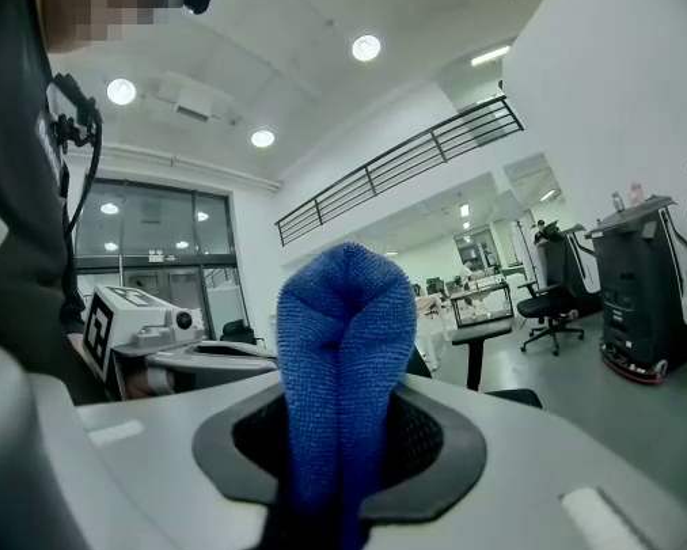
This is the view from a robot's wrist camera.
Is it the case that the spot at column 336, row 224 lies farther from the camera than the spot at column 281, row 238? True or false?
false
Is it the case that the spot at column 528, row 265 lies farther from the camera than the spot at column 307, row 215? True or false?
false
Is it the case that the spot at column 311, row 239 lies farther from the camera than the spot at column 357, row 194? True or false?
true
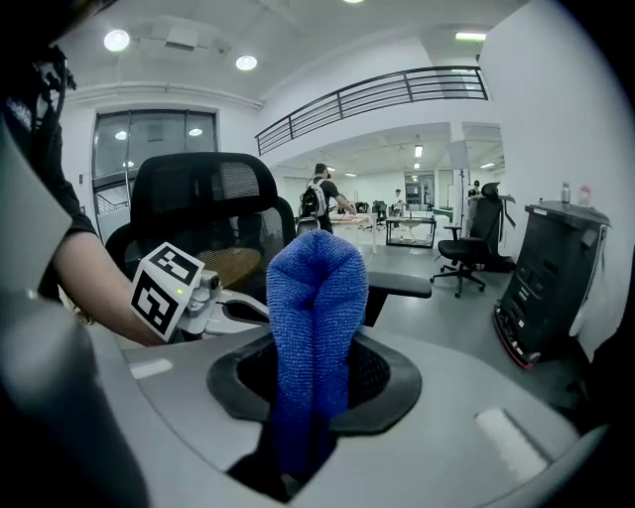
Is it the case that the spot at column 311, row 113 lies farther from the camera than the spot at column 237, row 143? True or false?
false
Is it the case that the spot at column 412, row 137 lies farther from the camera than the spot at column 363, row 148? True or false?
false
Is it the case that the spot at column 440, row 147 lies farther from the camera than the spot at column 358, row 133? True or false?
true
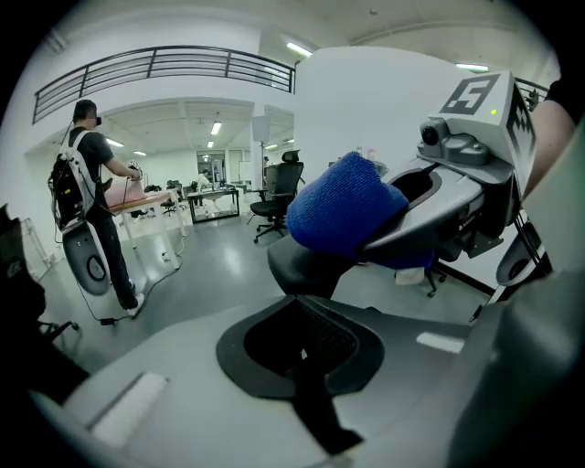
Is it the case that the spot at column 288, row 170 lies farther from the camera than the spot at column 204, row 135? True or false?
false
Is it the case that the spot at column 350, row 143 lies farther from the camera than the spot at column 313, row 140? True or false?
false
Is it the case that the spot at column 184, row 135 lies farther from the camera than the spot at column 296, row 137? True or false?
true
